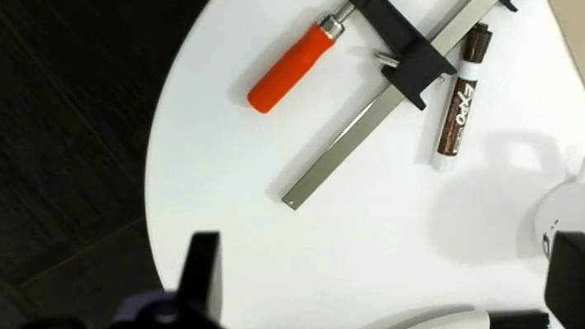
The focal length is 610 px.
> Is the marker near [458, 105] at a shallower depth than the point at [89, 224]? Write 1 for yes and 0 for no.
1
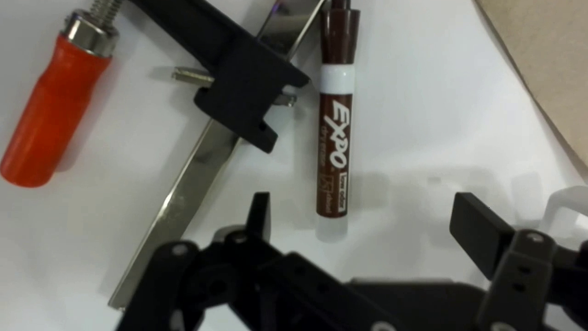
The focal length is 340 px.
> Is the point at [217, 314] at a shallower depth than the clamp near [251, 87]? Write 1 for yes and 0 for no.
0
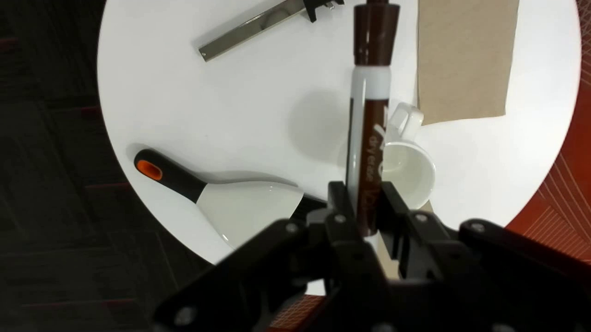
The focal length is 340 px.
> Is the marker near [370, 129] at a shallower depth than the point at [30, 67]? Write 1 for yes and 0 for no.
1
